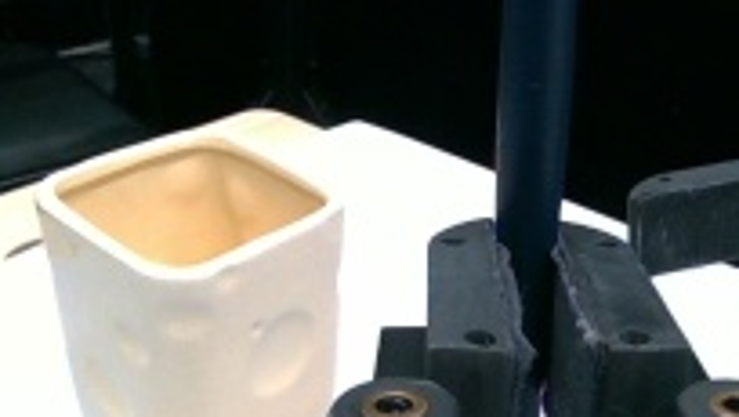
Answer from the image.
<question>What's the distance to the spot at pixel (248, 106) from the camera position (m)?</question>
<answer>around 1.492 m</answer>
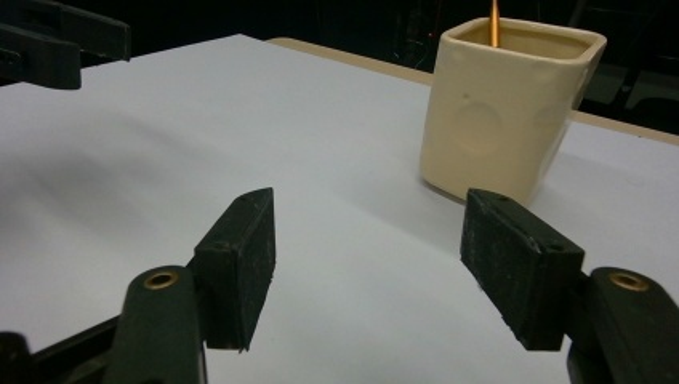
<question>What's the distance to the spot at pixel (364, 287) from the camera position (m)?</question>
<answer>around 0.197 m</answer>
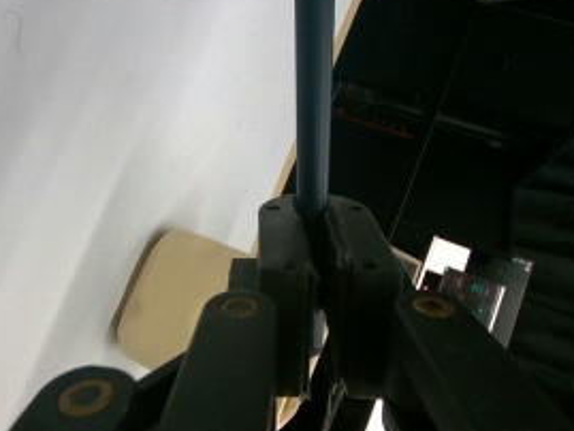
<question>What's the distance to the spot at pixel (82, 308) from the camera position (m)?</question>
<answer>around 0.238 m</answer>
